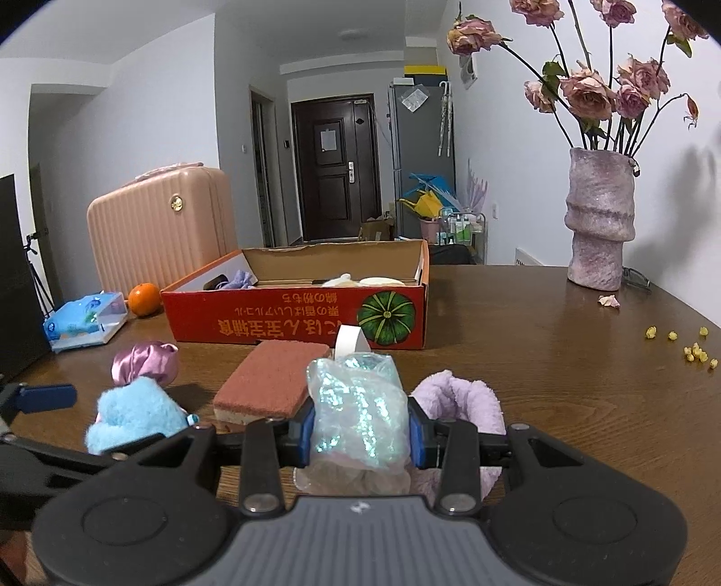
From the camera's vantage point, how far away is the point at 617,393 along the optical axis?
0.239 metres

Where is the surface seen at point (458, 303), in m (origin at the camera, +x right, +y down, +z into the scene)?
(0.135, -0.031, 0.455)

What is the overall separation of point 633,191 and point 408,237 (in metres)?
2.724

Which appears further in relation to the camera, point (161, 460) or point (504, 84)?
point (504, 84)

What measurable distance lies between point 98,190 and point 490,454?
153.46 inches

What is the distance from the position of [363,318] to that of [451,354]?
0.097 m

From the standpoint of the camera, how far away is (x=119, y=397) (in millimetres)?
191

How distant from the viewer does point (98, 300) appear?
419mm

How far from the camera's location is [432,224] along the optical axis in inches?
96.60

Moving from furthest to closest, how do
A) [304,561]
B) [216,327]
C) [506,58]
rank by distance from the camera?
[506,58]
[216,327]
[304,561]

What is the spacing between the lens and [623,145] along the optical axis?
0.363 metres

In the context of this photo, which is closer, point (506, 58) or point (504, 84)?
point (506, 58)

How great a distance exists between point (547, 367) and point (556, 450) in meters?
0.259

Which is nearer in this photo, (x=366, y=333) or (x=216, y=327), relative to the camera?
(x=366, y=333)

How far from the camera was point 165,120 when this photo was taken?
2.178 m

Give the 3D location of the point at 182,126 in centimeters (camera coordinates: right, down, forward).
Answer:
(-154.6, -171.4, 221.9)

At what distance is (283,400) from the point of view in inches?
9.10

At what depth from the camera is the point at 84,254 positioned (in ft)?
9.081

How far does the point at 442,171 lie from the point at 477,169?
2.688ft

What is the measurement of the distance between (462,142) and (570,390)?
260.3cm

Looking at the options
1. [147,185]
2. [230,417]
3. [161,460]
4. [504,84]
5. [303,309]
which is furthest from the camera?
[504,84]

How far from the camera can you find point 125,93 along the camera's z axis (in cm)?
201.9

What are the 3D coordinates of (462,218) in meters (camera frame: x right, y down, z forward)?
(0.581, -0.616, 1.807)
